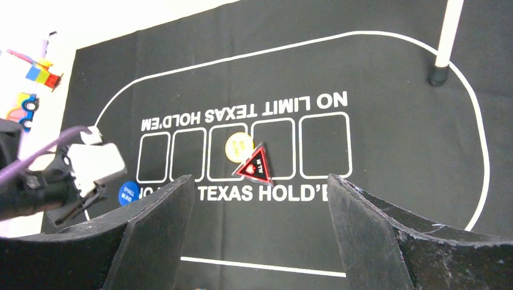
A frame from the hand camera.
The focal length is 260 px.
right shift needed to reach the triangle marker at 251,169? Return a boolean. false
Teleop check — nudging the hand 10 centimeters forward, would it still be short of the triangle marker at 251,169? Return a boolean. true
